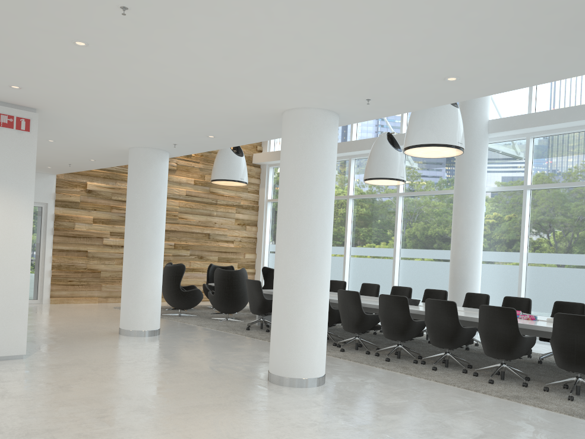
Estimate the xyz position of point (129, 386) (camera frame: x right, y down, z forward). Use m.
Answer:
(-1.70, 1.74, 5.37)

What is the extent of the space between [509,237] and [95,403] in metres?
9.40

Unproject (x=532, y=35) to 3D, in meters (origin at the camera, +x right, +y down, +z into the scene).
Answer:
(1.70, -1.30, 3.86)

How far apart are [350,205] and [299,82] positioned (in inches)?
376

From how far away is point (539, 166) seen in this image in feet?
36.4

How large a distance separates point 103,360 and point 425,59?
5.11 metres

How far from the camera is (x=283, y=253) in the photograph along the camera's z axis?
590 centimetres

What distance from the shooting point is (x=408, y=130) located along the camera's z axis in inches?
306

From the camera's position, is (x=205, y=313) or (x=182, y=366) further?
(x=205, y=313)

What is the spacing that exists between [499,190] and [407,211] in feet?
7.92

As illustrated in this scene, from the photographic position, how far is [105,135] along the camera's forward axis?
7.97 metres

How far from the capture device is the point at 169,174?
1468cm

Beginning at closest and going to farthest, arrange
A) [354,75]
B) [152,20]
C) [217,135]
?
[152,20], [354,75], [217,135]

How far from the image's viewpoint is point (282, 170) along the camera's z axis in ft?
19.8

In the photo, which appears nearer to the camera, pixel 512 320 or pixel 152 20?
pixel 152 20

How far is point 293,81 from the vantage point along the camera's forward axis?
508 cm

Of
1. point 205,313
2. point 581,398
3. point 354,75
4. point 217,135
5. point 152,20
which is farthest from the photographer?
point 205,313

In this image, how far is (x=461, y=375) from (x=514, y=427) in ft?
6.82

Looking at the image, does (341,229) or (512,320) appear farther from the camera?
(341,229)

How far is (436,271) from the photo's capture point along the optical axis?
12.6 meters

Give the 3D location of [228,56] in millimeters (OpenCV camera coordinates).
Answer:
(-542, -1368, 4557)

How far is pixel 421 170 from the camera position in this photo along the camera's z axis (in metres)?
13.2

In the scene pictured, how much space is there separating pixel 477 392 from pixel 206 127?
15.5ft
